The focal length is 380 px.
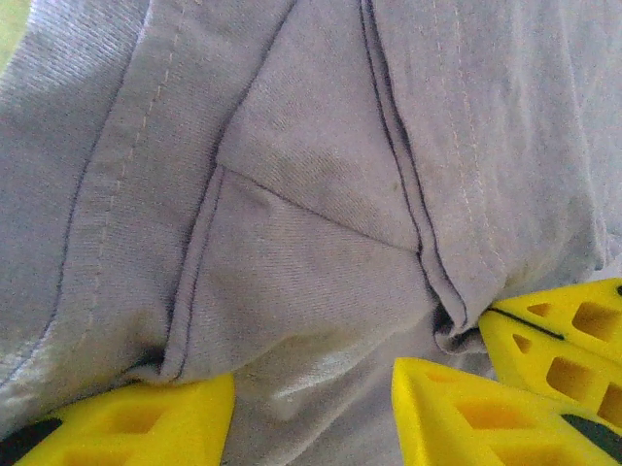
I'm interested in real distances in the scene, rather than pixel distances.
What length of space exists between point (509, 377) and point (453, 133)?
0.078 meters

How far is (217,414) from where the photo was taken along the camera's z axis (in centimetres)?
8.4

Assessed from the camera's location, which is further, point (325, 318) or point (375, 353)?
point (375, 353)

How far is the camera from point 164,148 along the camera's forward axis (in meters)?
0.072

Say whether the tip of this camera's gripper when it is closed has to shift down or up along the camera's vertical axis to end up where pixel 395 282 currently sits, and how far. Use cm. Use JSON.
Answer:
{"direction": "up", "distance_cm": 2.1}

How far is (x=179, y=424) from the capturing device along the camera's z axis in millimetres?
63

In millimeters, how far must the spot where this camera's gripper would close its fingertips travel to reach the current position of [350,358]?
20

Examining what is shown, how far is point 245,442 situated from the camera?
9.8 centimetres

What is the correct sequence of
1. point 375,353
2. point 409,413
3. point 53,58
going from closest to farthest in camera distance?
point 53,58 → point 409,413 → point 375,353

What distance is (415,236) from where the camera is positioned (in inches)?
4.61

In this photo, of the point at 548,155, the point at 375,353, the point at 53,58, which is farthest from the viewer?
the point at 548,155

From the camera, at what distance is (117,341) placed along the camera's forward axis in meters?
0.074

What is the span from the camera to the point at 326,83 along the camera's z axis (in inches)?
3.56

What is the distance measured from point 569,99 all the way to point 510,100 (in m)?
0.029

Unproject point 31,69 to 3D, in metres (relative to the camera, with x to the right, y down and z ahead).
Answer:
(-0.042, -0.025, 0.058)

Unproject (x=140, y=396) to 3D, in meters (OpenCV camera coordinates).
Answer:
(-0.031, 0.031, 0.072)

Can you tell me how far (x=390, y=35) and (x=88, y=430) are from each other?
0.352 feet

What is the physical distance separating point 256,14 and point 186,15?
1.5 cm

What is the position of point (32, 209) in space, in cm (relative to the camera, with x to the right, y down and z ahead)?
(-4.5, -0.4, 6.2)

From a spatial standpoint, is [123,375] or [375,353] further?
[375,353]

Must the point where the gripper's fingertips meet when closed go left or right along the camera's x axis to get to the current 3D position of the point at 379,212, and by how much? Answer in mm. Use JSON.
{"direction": "right", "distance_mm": 20}

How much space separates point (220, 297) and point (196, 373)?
1.6cm

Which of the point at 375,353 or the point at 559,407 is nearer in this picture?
the point at 559,407

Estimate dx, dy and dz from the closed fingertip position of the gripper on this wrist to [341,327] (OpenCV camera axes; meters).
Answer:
(0.008, -0.011, 0.004)

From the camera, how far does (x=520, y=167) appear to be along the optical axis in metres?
0.136

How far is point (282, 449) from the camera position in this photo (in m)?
0.105
